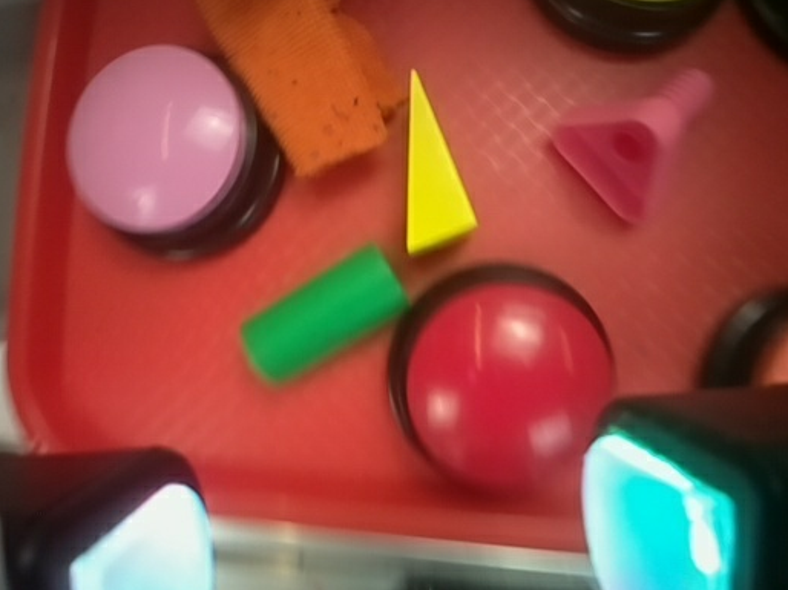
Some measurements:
Give me the depth of the green cylinder. Close to 0.183 m.
I'm curious how long the green cylinder is. 0.061 m or so.
To pick up the green cylinder, how wide is it across? Looks like 0.027 m.
Could you estimate how far the orange cloth at x=311, y=68 is from the camera? Roughly 0.180 m.
If you stretched a string from the green cylinder at x=356, y=296 straight to the orange cloth at x=311, y=68, how long would it be? Roughly 0.084 m.
